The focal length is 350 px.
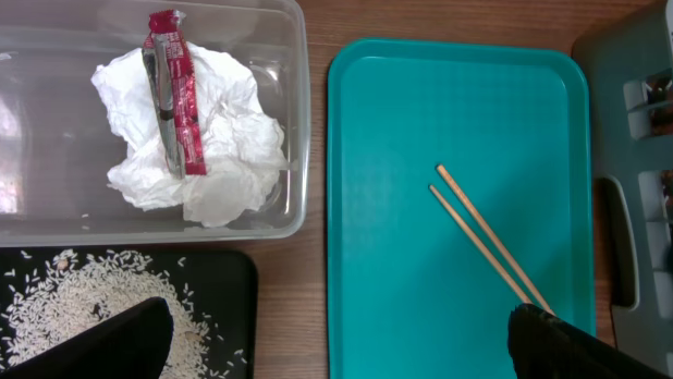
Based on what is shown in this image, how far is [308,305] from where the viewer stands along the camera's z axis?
365 mm

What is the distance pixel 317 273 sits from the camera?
0.368 meters

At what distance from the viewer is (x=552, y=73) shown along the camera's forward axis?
0.417 metres

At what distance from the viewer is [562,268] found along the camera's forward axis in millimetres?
405

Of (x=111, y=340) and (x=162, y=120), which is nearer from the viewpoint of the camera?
(x=111, y=340)

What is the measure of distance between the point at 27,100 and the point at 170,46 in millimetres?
189

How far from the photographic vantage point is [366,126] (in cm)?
38.1

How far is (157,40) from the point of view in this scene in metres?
0.250

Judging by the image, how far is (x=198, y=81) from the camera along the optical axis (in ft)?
1.054

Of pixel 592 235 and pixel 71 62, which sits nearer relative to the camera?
pixel 71 62

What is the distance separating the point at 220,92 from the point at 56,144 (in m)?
0.167

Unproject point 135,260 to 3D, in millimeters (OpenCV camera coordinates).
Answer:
(-193, 69, 340)

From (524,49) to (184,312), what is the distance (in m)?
0.462

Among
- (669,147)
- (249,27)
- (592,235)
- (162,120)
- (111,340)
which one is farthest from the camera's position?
(592,235)

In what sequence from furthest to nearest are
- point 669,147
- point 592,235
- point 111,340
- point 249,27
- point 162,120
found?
point 592,235
point 669,147
point 249,27
point 162,120
point 111,340

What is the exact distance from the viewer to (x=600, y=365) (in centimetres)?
6.2

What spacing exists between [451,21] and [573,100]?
173mm

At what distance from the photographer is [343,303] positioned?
36.8 centimetres

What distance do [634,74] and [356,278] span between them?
0.356 meters

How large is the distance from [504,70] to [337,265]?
29.5 cm

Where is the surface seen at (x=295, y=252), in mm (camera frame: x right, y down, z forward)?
(-42, 65, 365)

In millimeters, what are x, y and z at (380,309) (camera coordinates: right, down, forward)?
(47, 128, 373)

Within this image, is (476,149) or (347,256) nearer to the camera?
(347,256)
